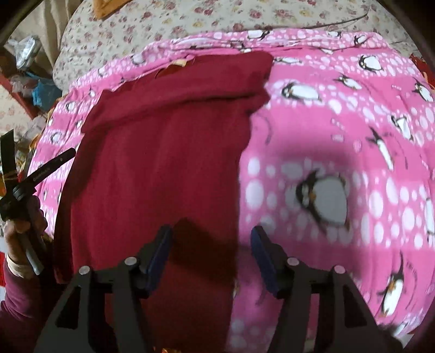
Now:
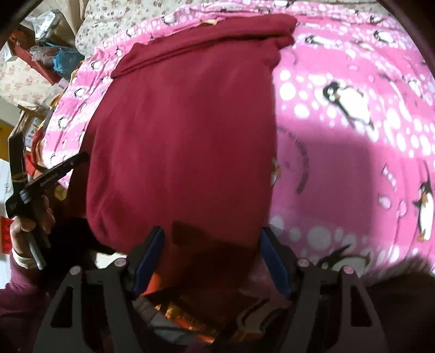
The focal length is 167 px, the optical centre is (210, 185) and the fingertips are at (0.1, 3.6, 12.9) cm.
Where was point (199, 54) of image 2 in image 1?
[166, 120]
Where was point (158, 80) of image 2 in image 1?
[127, 147]
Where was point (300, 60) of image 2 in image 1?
[273, 135]
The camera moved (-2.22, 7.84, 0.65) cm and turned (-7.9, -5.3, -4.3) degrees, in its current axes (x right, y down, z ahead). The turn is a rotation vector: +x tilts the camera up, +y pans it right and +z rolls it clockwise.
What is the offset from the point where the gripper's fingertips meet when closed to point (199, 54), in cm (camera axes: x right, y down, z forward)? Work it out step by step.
Match in image 1: (166, 120)
Lens distortion: too large to triangulate
Depth ≈ 18.7 cm
Right of the camera ≈ -1.6 cm
Down from the camera ≈ -19.0 cm
Offset = (right, down, depth) - fingertips = (-1.6, -19.0, 18.7) - (0.1, 3.6, 12.9) = (-1.7, -22.6, 5.8) cm
Between the fingers? no
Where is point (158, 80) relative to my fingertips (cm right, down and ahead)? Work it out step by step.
Match in image 1: (127, 147)
Lens distortion: too large to triangulate
Depth ≈ 20.4 cm
Right of the camera ≈ -7.7 cm
Down from the camera ≈ -15.7 cm
Offset = (right, down, depth) - fingertips = (-7.7, -15.7, 20.4) - (0.1, 3.6, 12.9) = (-7.8, -19.3, 7.5) cm
Between the fingers? no
